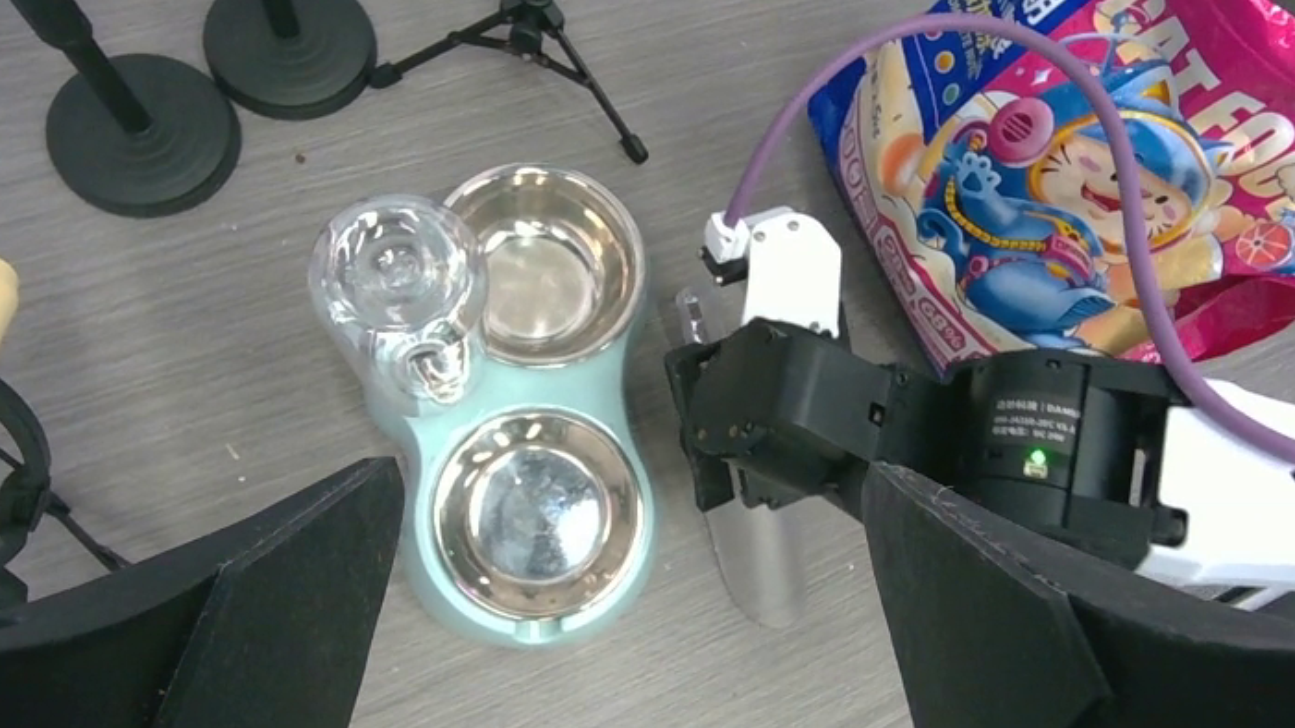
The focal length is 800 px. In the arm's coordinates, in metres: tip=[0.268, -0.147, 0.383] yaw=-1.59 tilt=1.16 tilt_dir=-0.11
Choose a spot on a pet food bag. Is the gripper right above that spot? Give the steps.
Pet food bag: pixel (1282, 165)
Where the gripper would land: (520, 564)
Gap right in the picture ≈ 0.309 m
Gap up in the picture ≈ 0.160 m
Picture right, in the arm's axes = (cos(yaw), sin(yaw)) = (cos(-1.59), sin(-1.59)) = (-0.019, -1.000)
Picture up, in the arm's axes = (-sin(yaw), cos(yaw)) = (1.000, -0.019)
Move = gap right × picture right + gap up × picture up = 0.309 × (-0.019, -1.000) + 0.160 × (1.000, -0.019) = (0.154, -0.312) m
New position = tip + move = (0.268, -0.147) + (0.154, -0.312) = (0.422, -0.459) m
Length of the move = √(0.154² + (-0.312)²) = 0.348 m
Lined up (within 0.02 m)? 0.348 ≥ 0.02, so no
